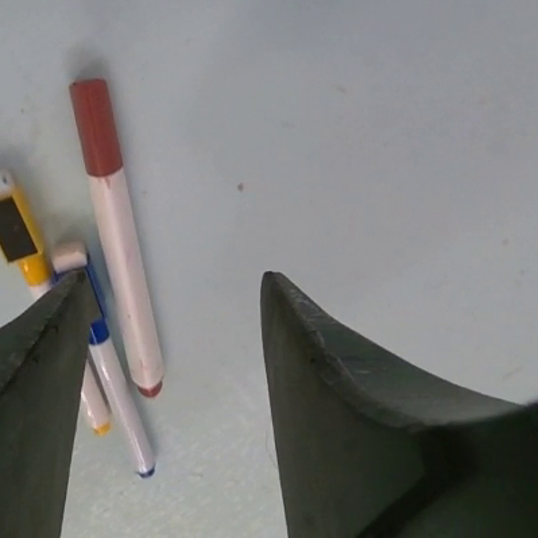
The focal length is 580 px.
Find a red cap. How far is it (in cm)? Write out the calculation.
Pixel: (91, 89)
Edge pixels: (86, 79), (106, 176)
Size in the image = √((106 − 86)² + (176 − 79)²) = 99 px
Physical size ≈ 3.2 cm
Distance = focal length × physical size / size in the image = 580 × 3.2 / 99 = 18.7 cm
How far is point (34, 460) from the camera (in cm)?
10.1
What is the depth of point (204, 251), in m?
0.218
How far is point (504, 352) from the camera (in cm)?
25.7
